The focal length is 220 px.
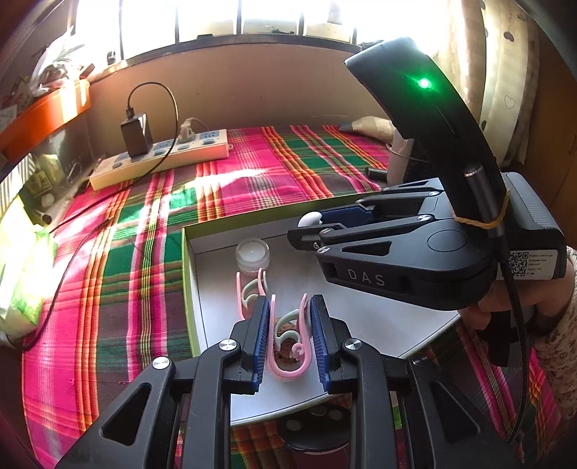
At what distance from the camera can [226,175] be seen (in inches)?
11.03

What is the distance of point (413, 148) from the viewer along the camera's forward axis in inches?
8.60

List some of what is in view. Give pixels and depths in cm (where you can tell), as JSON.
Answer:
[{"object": "small clear jar", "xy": [253, 253]}, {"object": "white box", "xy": [188, 260], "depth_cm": 15.5}]

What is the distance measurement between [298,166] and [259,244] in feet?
0.587

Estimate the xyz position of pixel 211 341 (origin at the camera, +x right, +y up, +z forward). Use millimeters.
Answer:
(-54, -67, 139)

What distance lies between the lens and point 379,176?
0.298 meters

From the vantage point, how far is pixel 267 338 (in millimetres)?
98

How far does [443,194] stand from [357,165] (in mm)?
252

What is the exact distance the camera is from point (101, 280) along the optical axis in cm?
16.2

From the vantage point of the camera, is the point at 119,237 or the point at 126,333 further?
the point at 119,237

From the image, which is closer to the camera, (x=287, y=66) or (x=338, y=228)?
(x=338, y=228)

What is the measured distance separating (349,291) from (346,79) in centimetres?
52.4

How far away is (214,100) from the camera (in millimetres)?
404

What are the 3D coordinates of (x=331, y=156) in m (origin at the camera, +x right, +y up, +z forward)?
(0.072, 0.149, 0.345)

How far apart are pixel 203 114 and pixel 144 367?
0.498 meters

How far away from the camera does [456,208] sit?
6.4cm

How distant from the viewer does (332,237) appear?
12.7cm

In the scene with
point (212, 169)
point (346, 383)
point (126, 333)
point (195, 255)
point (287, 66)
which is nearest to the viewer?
point (346, 383)
